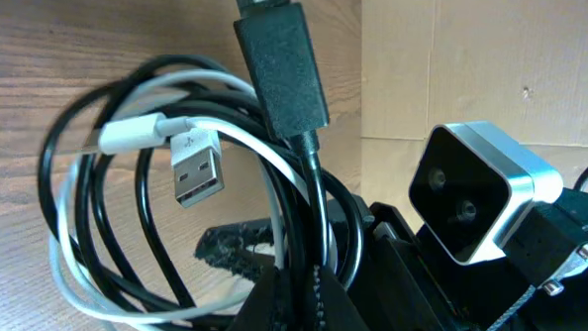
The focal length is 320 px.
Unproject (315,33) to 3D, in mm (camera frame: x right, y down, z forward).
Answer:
(40, -245, 598)

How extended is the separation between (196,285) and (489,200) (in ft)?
1.19

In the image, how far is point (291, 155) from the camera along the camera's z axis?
0.335 ft

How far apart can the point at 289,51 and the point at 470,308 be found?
0.409ft

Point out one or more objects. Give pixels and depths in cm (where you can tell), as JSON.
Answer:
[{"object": "white plug", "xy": [195, 169], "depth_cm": 10.0}, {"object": "coiled cables", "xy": [315, 205]}]

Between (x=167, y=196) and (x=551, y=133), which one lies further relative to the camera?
(x=551, y=133)

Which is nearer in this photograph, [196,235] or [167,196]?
[167,196]

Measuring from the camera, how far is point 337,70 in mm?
700

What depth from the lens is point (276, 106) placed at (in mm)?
93

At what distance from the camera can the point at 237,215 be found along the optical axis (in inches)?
17.43

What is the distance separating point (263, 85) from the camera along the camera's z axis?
3.62 inches

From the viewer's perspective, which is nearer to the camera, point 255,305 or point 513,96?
point 255,305

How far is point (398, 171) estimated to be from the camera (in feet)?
2.78

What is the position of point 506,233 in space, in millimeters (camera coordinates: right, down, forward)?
(72, 23, 107)

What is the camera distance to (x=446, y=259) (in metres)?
0.14

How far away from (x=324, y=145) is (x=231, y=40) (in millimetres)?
325

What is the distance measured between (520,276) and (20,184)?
0.30 meters

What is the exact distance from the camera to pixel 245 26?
8.9cm
